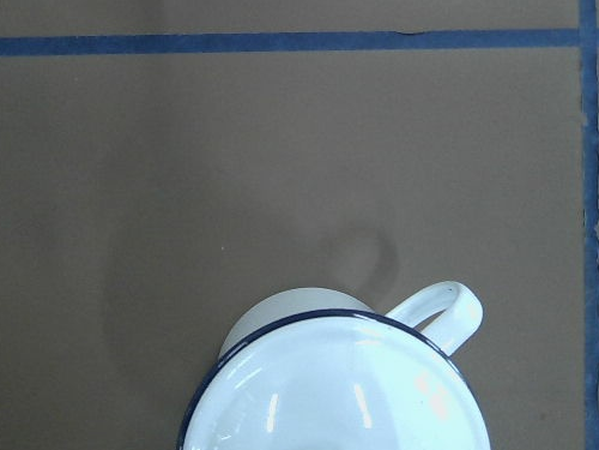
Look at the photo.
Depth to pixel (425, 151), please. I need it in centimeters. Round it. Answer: 29 cm
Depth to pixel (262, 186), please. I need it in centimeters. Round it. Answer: 29 cm
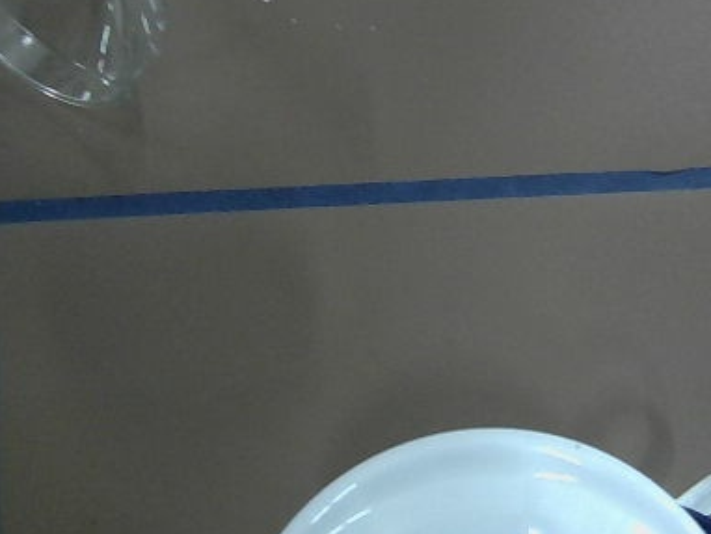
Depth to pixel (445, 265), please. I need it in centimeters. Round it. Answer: 38 cm
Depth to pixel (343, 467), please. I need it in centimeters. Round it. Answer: 38 cm
